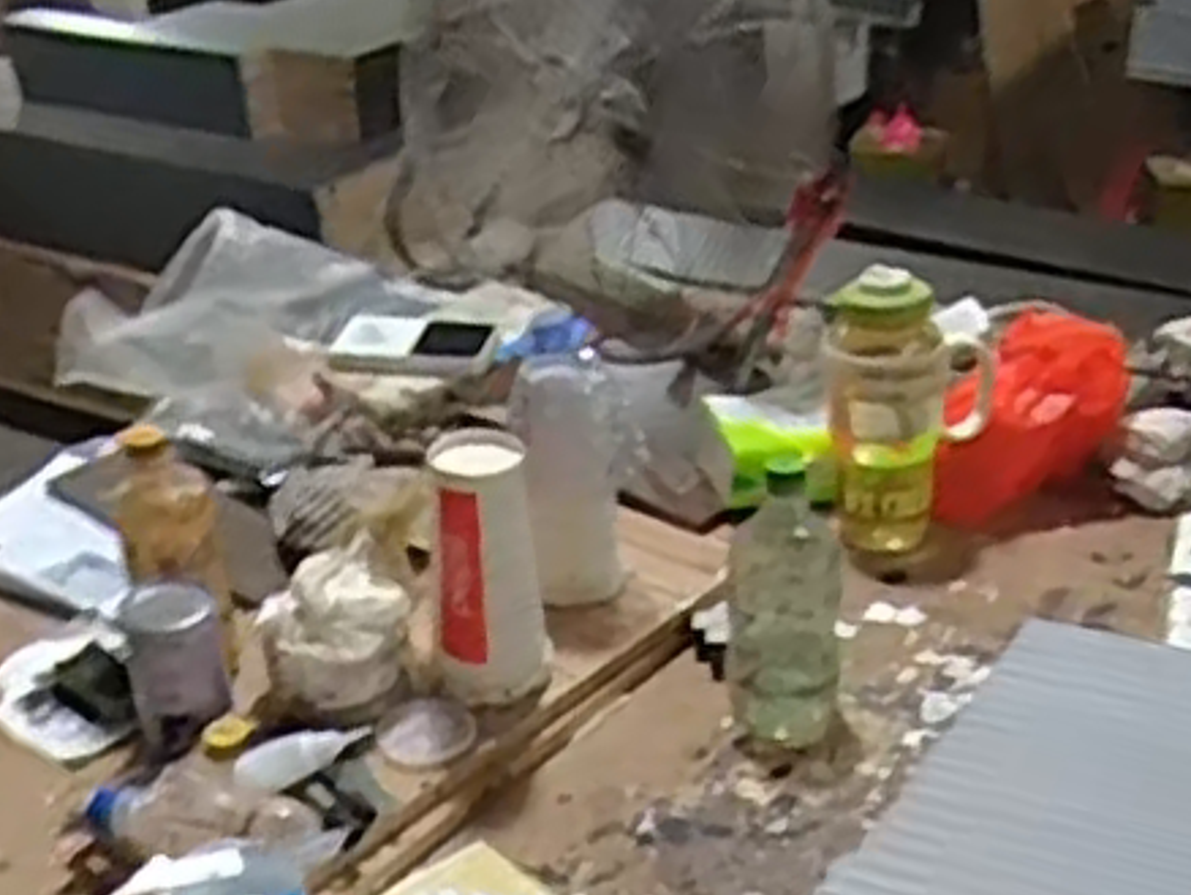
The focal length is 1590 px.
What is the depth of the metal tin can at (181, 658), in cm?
107.4
